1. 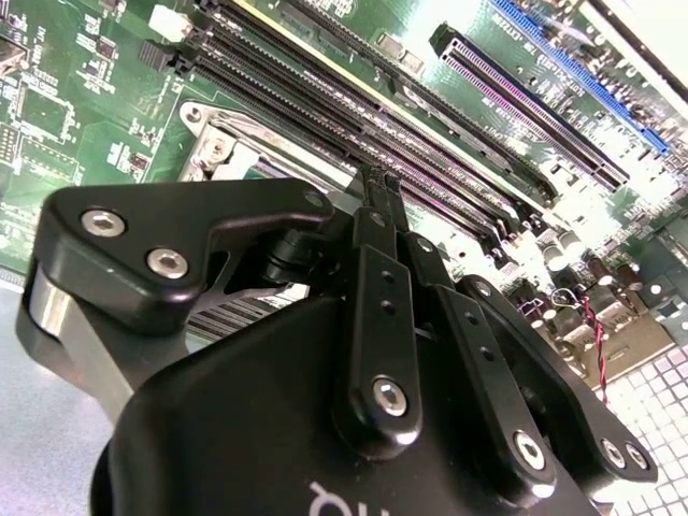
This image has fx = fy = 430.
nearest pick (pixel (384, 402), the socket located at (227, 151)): Pixel (384, 402).
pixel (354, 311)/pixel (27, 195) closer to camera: Pixel (354, 311).
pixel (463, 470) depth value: 7.0 cm.
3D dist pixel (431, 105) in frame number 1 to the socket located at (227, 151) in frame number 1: 7.5 cm.
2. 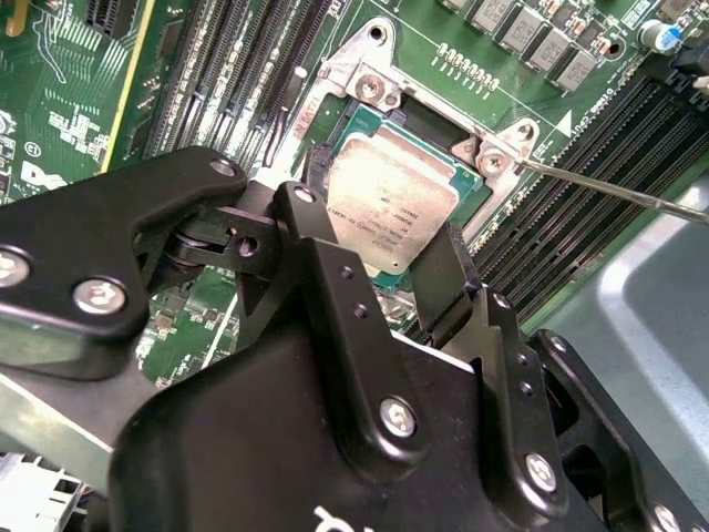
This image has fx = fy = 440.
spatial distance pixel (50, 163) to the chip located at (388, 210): 11.7 cm.
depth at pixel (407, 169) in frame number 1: 16.5 cm.
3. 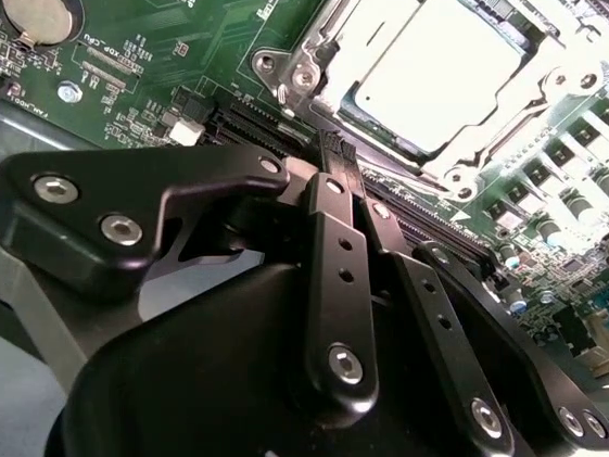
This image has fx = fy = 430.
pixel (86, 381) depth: 5.6 cm.
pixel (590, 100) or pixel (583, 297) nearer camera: Pixel (590, 100).
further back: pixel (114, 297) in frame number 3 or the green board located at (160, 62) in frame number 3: The green board located at (160, 62) in frame number 3.
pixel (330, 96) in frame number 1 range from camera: 14.5 cm.
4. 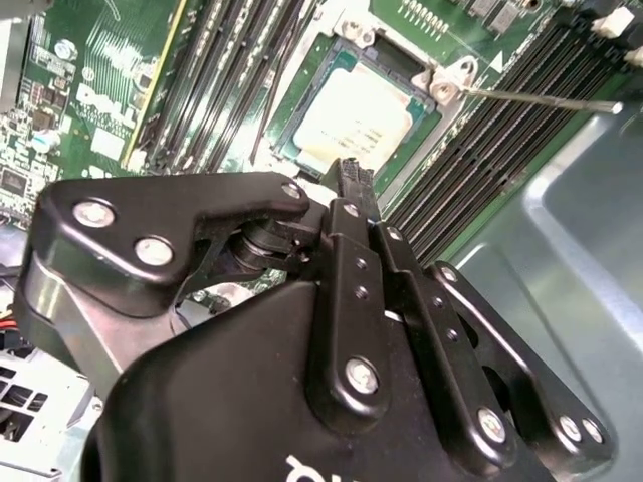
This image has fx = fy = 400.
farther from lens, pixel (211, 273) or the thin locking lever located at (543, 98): The thin locking lever located at (543, 98).
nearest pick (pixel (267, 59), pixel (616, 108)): Pixel (616, 108).
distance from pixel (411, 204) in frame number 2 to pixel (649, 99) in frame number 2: 8.0 cm.
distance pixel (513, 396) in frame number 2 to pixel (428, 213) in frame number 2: 7.5 cm.
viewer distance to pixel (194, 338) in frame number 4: 6.6 cm.
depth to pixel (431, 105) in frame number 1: 14.9 cm.
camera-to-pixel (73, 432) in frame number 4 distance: 18.2 cm.
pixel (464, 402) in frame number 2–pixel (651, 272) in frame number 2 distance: 11.3 cm.
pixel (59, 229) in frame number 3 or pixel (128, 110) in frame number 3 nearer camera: Pixel (59, 229) in frame number 3.
